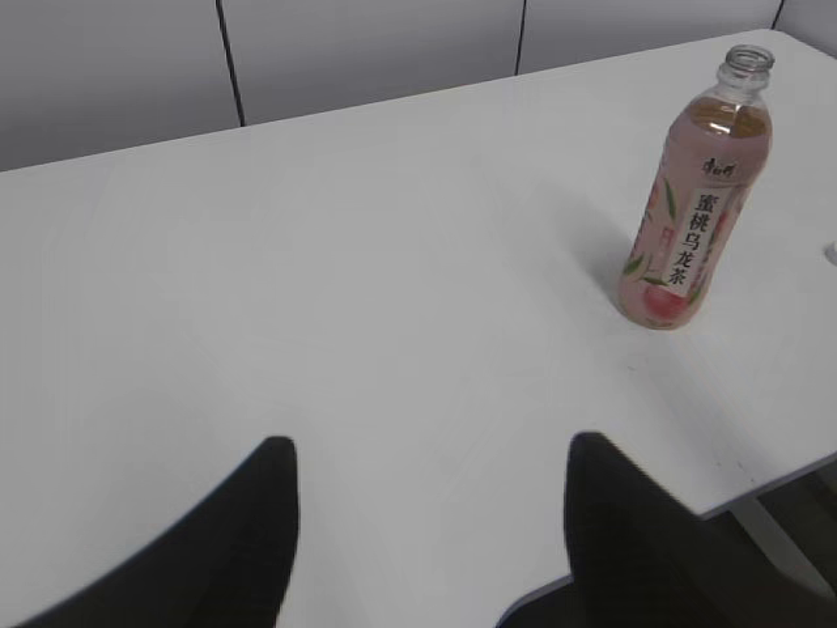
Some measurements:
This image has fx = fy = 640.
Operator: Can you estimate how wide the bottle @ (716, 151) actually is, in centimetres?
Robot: I'd estimate 5.8 cm.
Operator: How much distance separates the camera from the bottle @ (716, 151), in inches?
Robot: It's 15.7 in away.
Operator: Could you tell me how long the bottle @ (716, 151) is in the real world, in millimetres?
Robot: It's 207 mm long.
